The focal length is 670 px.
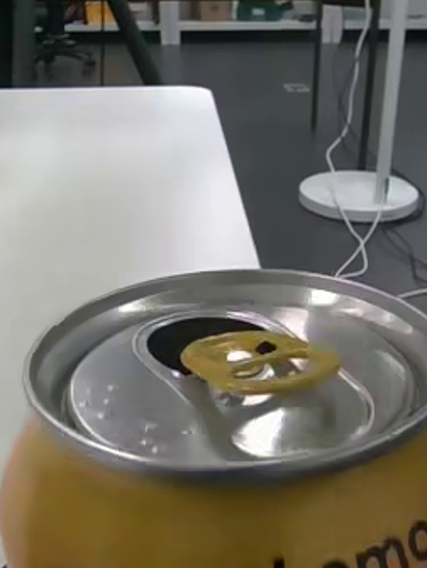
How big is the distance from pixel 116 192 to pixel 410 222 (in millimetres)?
2004

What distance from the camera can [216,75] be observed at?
4.524 meters

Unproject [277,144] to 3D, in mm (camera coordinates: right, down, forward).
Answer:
(298, -641, 3129)

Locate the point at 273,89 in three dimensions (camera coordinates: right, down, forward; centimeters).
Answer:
(37.1, -118.0, 412.0)

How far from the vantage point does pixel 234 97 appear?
398.6 cm

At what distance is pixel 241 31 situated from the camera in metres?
5.594

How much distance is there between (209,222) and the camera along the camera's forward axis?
45.9cm

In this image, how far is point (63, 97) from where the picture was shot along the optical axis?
0.811m

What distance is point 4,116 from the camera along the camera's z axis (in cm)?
73.0

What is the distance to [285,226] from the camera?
2325 mm

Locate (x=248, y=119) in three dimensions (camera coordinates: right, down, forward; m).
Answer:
(0.185, -0.852, 3.529)

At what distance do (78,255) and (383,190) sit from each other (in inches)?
81.19

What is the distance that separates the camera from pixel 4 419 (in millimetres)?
273

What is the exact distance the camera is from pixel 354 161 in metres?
2.870

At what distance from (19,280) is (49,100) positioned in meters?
0.462

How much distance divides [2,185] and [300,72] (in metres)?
4.275

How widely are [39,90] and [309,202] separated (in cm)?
167.5
